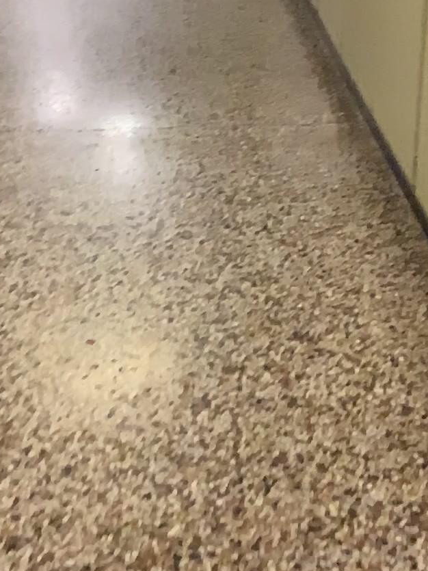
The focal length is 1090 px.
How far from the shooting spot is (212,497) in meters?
2.15

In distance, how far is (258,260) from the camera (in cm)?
301

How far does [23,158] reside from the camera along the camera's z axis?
3.68m

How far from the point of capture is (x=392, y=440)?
2295 millimetres

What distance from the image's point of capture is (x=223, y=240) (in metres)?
3.12

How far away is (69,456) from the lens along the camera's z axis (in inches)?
89.5

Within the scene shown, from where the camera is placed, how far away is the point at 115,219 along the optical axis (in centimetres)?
326

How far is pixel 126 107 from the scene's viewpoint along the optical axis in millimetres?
4085

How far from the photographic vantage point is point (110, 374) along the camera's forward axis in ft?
8.34

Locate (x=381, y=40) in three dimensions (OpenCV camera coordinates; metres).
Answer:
(0.52, -0.76, 3.33)
